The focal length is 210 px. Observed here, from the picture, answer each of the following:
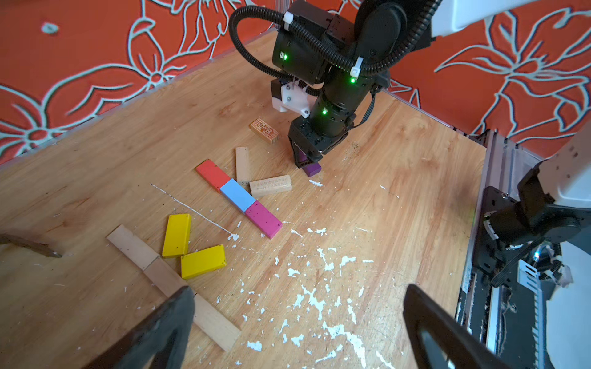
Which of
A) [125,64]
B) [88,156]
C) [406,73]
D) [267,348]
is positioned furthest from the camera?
[406,73]

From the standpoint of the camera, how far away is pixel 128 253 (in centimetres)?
29.0

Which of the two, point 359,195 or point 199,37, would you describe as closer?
point 359,195

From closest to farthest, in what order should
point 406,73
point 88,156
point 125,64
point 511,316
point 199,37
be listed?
1. point 511,316
2. point 88,156
3. point 125,64
4. point 199,37
5. point 406,73

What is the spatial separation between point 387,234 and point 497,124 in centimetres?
49.9

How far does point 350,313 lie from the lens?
30.4cm

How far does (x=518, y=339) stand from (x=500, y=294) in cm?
5.8

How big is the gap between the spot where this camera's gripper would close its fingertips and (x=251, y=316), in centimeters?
23.7

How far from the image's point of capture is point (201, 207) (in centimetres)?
35.0

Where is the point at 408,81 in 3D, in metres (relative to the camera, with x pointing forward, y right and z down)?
(0.638, 0.337, -0.278)

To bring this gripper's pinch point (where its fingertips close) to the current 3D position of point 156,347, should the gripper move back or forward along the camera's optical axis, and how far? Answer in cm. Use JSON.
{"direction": "back", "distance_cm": 2.3}

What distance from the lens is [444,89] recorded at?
0.597 metres

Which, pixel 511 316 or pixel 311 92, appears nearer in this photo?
pixel 311 92

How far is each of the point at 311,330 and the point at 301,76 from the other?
1.046 feet

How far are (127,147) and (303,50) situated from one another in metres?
0.370

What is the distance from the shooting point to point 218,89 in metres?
0.504

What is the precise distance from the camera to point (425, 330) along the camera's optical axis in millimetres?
79

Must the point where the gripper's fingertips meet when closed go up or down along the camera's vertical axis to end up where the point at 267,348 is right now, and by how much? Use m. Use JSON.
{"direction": "down", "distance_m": 0.157}

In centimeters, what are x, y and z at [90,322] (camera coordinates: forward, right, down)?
(25.8, -26.0, 16.8)

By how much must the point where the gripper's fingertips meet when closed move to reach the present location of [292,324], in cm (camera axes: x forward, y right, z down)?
(19.1, -1.0, 14.0)

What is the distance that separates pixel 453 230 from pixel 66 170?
2.307 ft

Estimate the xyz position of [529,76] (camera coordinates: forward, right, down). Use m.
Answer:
(0.480, 0.537, -0.221)

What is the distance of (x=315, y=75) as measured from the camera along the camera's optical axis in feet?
0.830

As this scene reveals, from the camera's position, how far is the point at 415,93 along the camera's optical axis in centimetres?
64.6

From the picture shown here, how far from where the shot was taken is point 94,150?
14.79 inches

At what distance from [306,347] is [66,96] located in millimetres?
561

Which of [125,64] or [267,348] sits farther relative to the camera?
[125,64]
